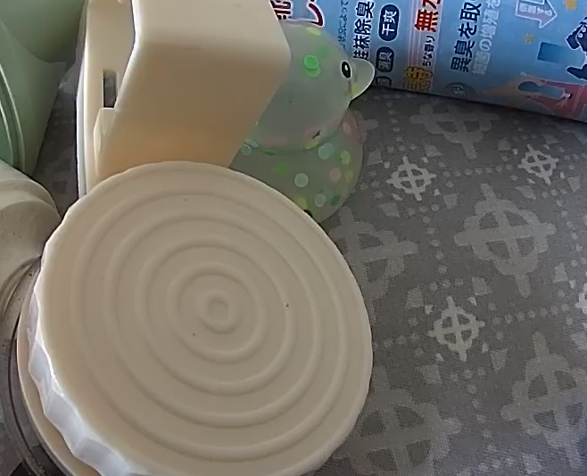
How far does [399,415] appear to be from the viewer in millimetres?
109

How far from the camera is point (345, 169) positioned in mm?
131

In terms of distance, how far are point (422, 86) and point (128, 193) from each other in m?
0.103

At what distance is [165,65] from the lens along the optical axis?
0.221ft

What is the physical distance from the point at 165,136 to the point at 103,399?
1.53 inches

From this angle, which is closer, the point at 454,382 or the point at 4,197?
the point at 4,197

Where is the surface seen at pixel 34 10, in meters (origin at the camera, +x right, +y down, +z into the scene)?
(-0.064, -0.054, 0.115)

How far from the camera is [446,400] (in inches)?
4.35

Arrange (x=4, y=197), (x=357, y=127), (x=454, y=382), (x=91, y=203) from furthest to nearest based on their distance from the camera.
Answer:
(x=357, y=127)
(x=454, y=382)
(x=4, y=197)
(x=91, y=203)

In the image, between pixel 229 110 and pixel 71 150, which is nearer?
pixel 229 110

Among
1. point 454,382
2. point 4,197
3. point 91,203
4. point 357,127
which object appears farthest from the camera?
point 357,127

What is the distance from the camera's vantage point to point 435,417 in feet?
0.356

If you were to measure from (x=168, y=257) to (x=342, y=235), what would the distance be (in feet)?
0.241

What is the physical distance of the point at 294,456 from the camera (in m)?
0.060

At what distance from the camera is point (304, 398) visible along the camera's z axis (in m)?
0.064

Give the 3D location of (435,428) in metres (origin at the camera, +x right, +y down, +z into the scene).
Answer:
(0.029, 0.040, 0.107)

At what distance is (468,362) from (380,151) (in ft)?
0.204

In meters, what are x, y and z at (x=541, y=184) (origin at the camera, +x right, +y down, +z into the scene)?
(0.068, -0.015, 0.140)

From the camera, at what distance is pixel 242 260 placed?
6.8 centimetres

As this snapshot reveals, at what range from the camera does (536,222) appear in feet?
0.439

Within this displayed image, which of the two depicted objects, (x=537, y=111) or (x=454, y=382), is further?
(x=537, y=111)

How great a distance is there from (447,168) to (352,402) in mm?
94

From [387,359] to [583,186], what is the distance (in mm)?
77
